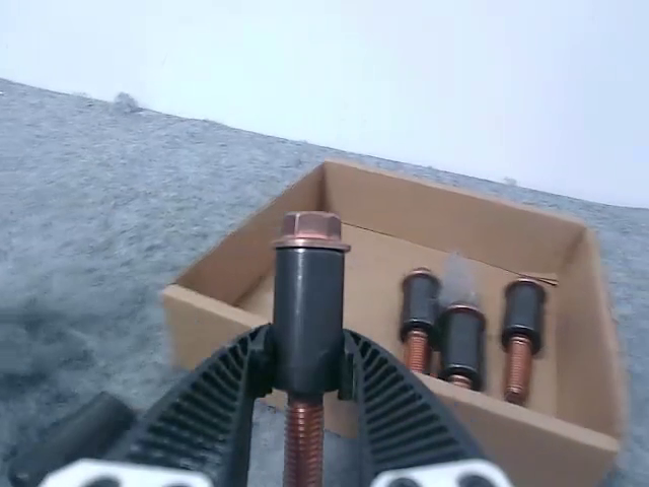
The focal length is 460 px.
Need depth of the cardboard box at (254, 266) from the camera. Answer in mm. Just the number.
227
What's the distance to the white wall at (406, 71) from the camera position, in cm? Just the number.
38.9
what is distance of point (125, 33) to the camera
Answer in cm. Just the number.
46.6
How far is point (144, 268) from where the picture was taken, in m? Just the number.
0.243
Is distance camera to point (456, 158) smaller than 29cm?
no
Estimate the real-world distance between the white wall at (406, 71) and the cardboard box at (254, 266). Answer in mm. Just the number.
248
